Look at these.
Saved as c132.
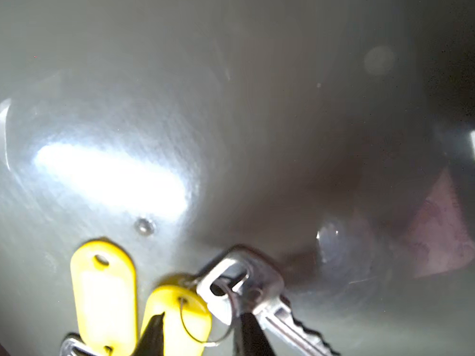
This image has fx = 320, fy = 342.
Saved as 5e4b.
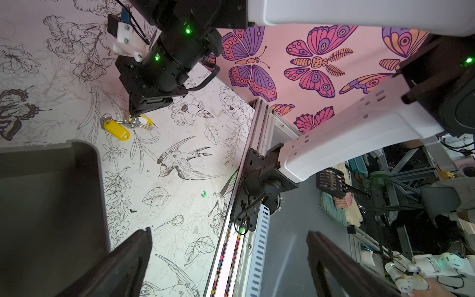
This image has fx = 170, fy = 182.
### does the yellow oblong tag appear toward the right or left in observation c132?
left

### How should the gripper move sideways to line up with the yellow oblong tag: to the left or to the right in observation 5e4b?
left

